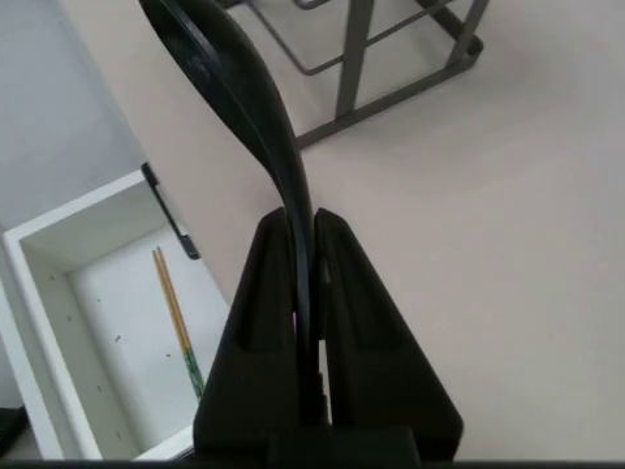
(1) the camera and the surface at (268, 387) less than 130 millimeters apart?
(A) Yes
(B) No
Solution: A
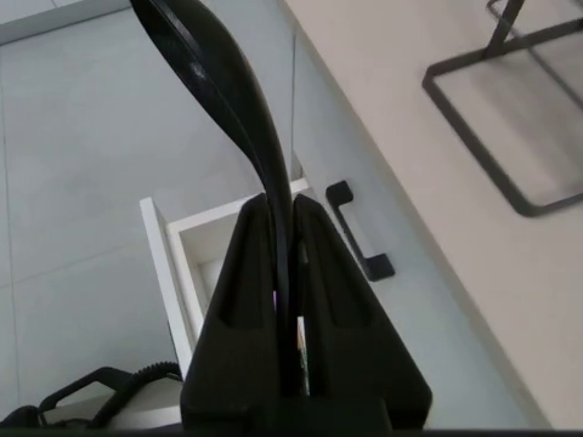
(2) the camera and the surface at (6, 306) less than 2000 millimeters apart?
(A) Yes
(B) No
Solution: A
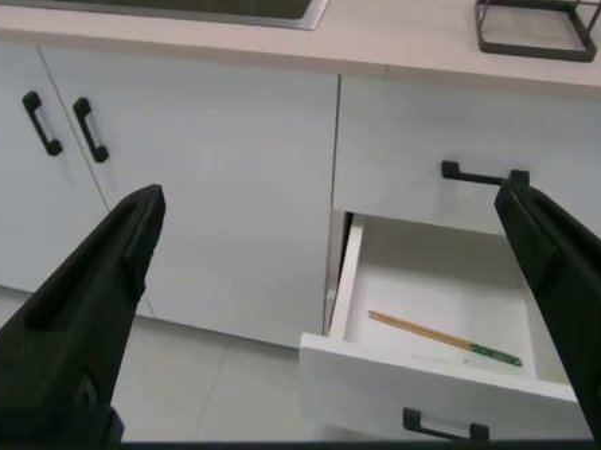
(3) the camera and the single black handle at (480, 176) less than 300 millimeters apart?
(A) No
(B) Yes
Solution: A
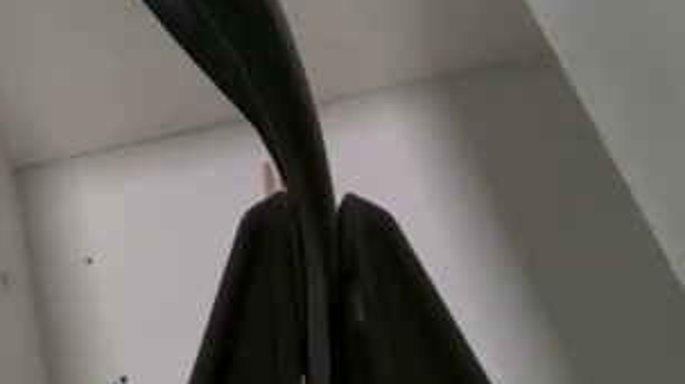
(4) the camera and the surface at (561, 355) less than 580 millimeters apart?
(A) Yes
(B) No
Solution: A
